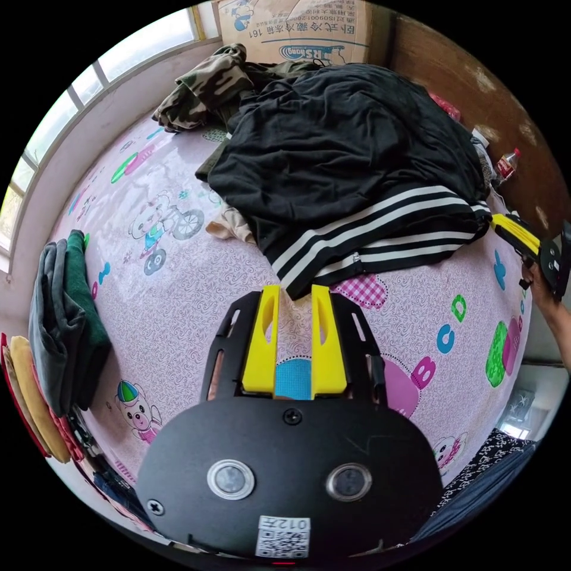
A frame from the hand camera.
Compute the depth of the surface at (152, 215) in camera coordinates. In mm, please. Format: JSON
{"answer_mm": 230}

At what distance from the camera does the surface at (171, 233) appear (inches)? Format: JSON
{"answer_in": 8.6}

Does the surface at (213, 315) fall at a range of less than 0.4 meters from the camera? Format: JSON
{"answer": true}

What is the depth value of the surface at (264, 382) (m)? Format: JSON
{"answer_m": 0.063}

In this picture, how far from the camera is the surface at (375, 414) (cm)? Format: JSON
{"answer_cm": 4.5}

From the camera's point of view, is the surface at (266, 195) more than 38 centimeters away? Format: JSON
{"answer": false}

